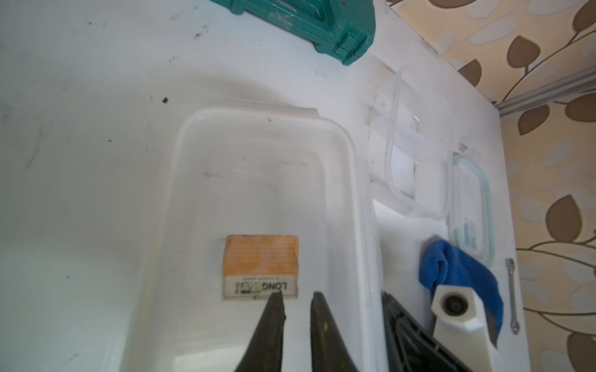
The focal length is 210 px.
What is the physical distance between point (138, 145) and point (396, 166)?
13.38 inches

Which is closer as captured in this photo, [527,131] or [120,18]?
[120,18]

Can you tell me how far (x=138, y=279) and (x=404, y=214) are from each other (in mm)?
342

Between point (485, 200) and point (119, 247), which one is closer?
point (119, 247)

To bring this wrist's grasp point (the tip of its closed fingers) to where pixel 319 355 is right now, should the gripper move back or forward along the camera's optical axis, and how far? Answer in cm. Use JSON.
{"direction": "back", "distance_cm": 3.3}

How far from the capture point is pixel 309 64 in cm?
28.3

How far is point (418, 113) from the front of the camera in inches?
15.77

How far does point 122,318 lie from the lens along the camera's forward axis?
15.4 cm

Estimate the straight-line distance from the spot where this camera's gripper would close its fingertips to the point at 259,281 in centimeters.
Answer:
2.0

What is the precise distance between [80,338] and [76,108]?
0.157m

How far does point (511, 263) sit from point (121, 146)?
2.458 ft

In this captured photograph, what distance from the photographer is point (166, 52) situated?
7.79 inches

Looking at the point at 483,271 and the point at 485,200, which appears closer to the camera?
the point at 483,271

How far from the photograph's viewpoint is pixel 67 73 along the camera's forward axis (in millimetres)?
161

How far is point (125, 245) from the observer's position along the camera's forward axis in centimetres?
16.2

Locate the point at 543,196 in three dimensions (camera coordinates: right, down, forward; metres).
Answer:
(0.658, 0.025, 0.553)

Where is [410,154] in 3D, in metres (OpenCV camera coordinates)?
(0.198, -0.052, 0.364)

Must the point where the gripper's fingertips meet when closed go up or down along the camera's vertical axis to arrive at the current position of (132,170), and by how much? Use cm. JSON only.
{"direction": "up", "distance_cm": 6.3}

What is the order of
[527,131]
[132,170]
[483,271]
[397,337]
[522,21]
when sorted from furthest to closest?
[527,131], [522,21], [483,271], [132,170], [397,337]

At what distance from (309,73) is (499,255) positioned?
56.9cm

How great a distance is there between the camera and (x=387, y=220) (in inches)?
12.19

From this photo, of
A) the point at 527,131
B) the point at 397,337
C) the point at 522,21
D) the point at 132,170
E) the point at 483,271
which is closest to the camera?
the point at 397,337

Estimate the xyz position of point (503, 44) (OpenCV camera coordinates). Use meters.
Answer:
(0.485, -0.312, 0.485)

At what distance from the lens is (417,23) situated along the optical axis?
1.532 ft

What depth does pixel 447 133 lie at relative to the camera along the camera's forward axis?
0.443 meters

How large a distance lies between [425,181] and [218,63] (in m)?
0.367

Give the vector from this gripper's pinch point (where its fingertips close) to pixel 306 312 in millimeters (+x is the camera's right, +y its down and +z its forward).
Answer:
(9, 72, 118)
